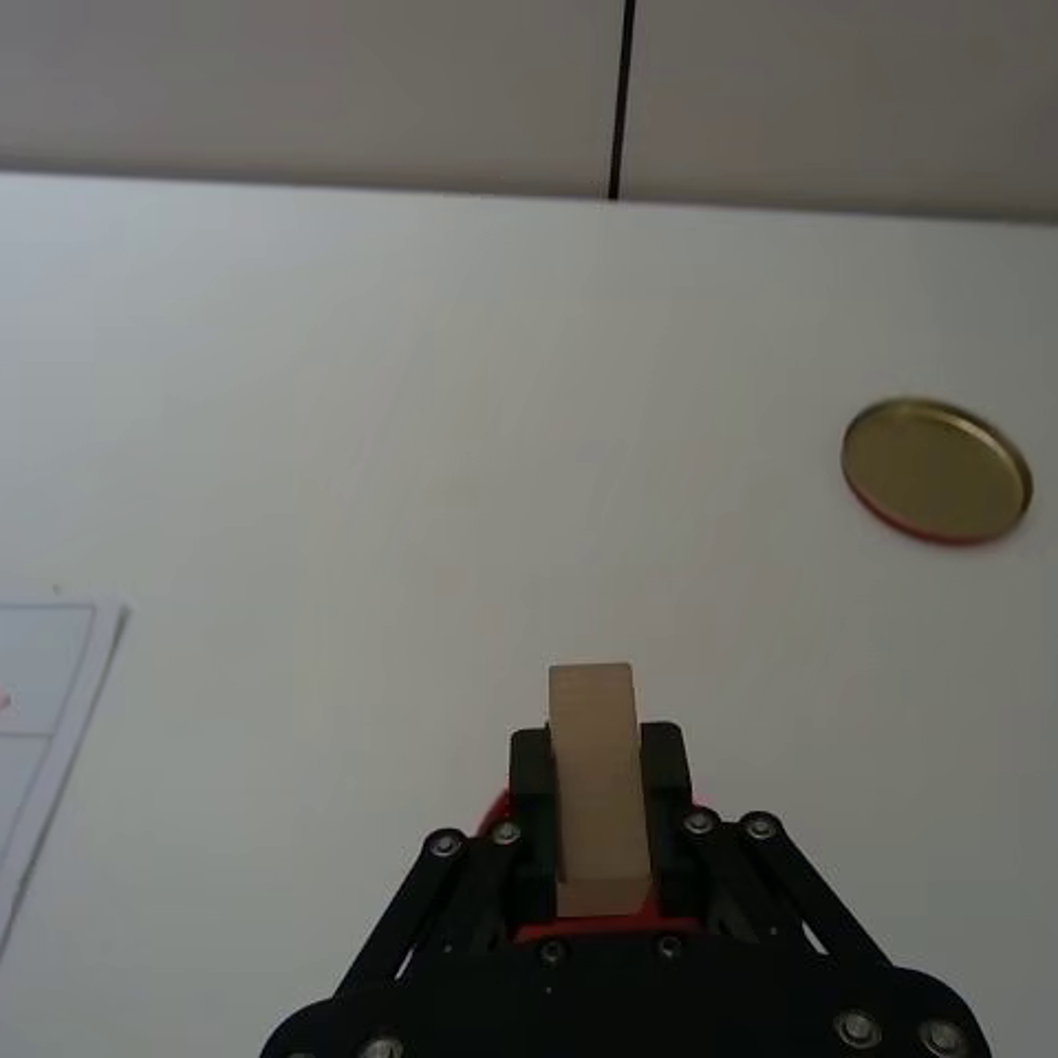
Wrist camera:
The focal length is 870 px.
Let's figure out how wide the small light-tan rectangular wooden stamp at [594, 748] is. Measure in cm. I'd put it at 1.5 cm.
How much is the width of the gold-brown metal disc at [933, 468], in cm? Roughly 6.3 cm.
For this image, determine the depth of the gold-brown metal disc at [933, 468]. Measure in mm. The gold-brown metal disc at [933, 468] sits about 289 mm away.
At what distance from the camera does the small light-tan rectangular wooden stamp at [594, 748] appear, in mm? 163 mm.
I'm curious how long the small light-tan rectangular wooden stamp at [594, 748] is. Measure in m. Approximately 0.046 m.
